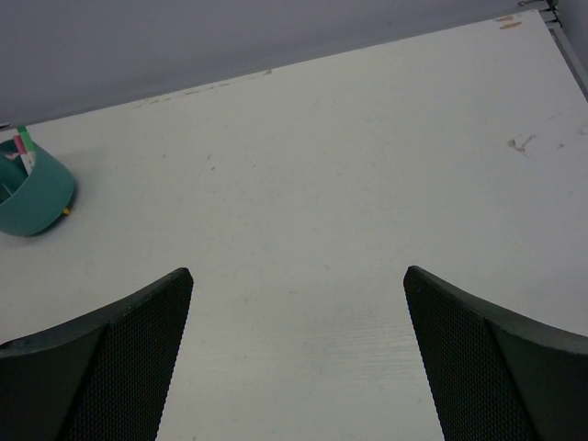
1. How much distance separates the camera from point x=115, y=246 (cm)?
approx. 55.6 cm
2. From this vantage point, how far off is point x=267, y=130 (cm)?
approx. 58.9 cm
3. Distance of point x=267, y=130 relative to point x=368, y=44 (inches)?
approx. 9.5 in
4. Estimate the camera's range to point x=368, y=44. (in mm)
approx. 629 mm
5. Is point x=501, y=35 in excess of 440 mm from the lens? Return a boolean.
true
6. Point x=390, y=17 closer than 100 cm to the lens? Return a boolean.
true
